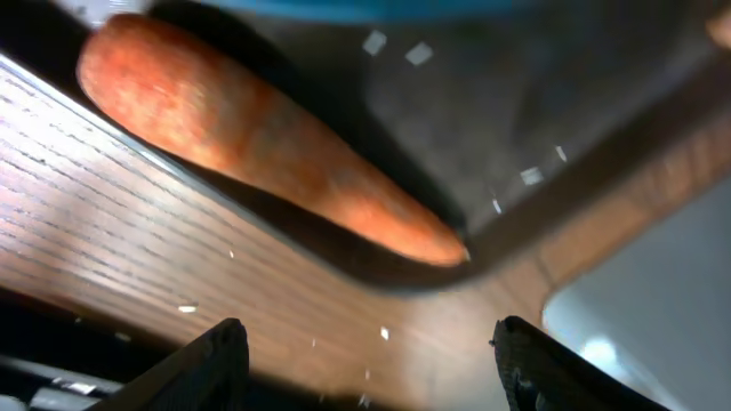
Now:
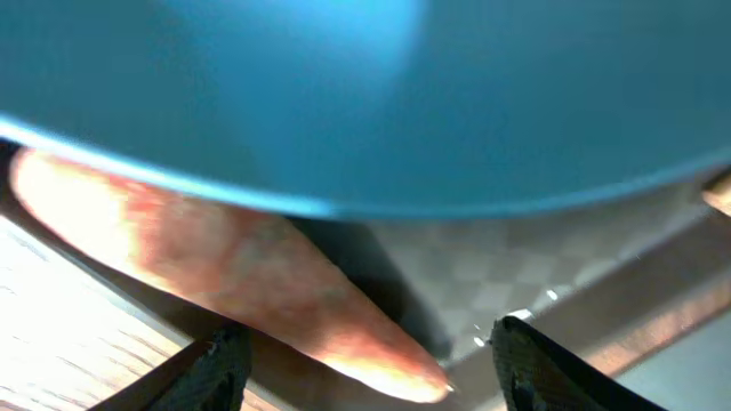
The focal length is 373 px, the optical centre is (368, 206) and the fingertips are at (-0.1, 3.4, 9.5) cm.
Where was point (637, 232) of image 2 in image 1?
[640, 81]
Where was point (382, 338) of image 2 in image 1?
[394, 210]
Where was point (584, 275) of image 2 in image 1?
[591, 133]
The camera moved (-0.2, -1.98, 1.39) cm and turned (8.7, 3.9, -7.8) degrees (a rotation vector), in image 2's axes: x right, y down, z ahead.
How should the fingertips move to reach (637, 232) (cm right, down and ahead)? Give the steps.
Match in image 1: (640, 81)
Lens distortion: small
Corrected for the turn = (640, 81) rotated by (-8.7, -3.9, 7.8) degrees = (605, 178)
Disparity in y = 178 - 232 = -54 px
Pixels from centre = 178 - 206 = -28 px
Depth = (focal length · move down - pixels from centre · move ahead) / disparity = (373 · (-1.98) - (-28) · 1.39) / (-54) = (-738.54 - (-38.92)) / (-54) = -699.62 / (-54) = 13.0 cm
Right of the camera ≈ 9.6 cm
Down from the camera ≈ 0.9 cm
Offset = (right, down, depth) - fingertips = (9.6, 0.9, 13.0) - (-0.1, 3.4, 9.5) = (9.7, -2.5, 3.5) cm
Would closing now pinch that exact spot? no
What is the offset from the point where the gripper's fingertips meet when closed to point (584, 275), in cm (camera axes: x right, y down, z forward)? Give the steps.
Match in image 1: (591, 133)
Lens distortion: small
Corrected for the turn = (591, 133) rotated by (-8.7, -3.9, 7.8) degrees = (559, 220)
Disparity in y = 220 - 275 = -55 px
Pixels from centre = 220 - 206 = 14 px
Depth = (focal length · move down - pixels from centre · move ahead) / disparity = (373 · (-1.98) - 14 · 1.39) / (-55) = (-738.54 - 19.46) / (-55) = -758 / (-55) = 13.8 cm
Right of the camera = (x - centre x) · depth / focal length = (584 - 368) · 13.8 / 373 = 8.0 cm
Down from the camera = (y - centre y) · depth / focal length = (275 - 206) · 13.8 / 373 = 2.6 cm
Offset = (right, down, depth) - fingertips = (8.0, 2.6, 13.8) - (-0.1, 3.4, 9.5) = (8.1, -0.8, 4.3) cm
Would closing now pinch that exact spot? no
